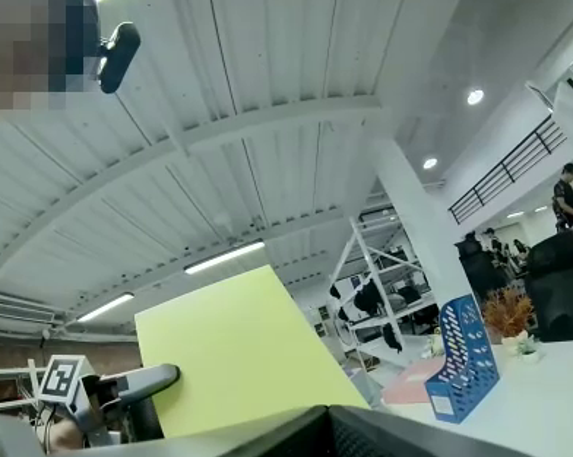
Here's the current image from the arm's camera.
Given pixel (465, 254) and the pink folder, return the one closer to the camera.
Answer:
pink folder
